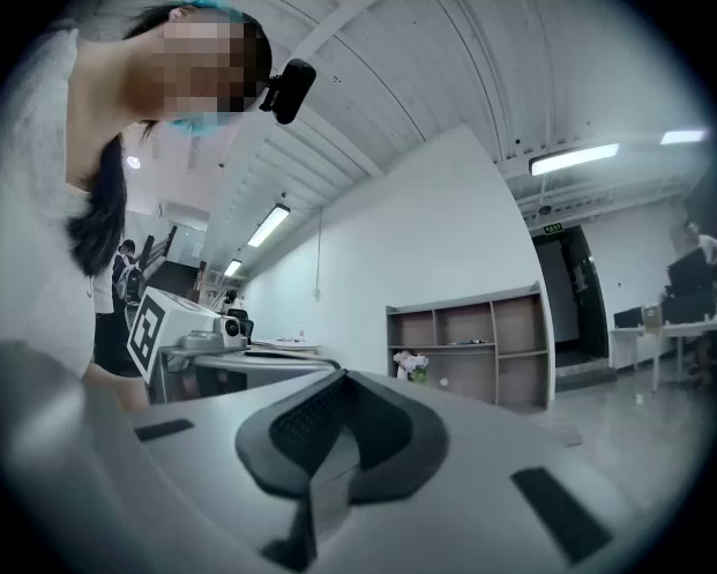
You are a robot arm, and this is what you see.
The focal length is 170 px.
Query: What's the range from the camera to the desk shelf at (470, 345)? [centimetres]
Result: Approx. 76.4 centimetres.
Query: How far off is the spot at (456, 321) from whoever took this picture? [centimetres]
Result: Approx. 95.5 centimetres.
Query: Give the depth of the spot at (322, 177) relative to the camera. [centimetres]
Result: Approx. 180.6 centimetres.
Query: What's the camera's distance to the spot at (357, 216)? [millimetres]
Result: Approx. 1751 millimetres.
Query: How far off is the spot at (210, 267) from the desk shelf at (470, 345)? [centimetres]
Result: Approx. 534.2 centimetres.
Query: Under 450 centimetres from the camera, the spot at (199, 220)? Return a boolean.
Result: True
